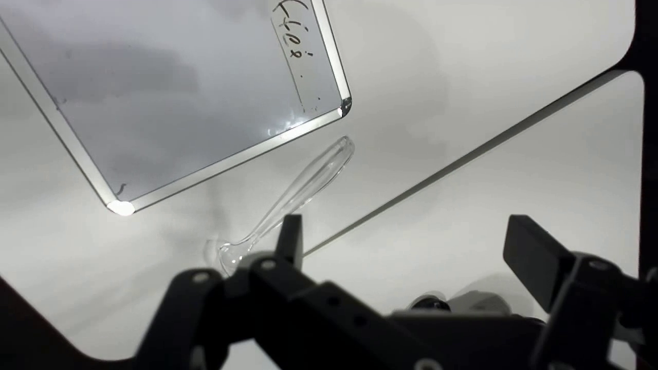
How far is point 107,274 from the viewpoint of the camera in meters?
0.395

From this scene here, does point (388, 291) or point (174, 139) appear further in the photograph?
point (388, 291)

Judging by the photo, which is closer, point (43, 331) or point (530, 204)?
point (43, 331)

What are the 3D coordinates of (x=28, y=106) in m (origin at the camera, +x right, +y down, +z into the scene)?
(-0.258, -0.068, 0.321)

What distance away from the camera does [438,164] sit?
1.779ft

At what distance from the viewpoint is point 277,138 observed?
422 millimetres

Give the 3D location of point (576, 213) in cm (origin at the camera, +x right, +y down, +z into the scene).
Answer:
(46.9, 5.2, 72.4)

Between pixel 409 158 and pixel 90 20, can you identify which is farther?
pixel 409 158

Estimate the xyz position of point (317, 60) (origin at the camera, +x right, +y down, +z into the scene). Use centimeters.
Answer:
(-1.6, -13.7, 41.2)

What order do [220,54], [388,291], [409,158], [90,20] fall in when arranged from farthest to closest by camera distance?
[388,291]
[409,158]
[220,54]
[90,20]

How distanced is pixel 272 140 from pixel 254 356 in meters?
0.303

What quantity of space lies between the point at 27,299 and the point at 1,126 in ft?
0.564

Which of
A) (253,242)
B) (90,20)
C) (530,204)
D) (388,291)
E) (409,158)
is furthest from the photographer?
(530,204)

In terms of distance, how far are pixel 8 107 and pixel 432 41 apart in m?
0.438

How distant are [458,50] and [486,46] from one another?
0.156 ft

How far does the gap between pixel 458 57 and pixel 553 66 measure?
0.608 ft

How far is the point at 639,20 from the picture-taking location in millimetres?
629

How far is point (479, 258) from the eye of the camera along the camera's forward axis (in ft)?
2.135

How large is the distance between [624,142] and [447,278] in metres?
0.431

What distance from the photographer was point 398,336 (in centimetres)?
7.7

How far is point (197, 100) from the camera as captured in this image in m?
0.373

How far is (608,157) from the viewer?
70.3 cm

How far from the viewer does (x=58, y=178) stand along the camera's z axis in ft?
1.140
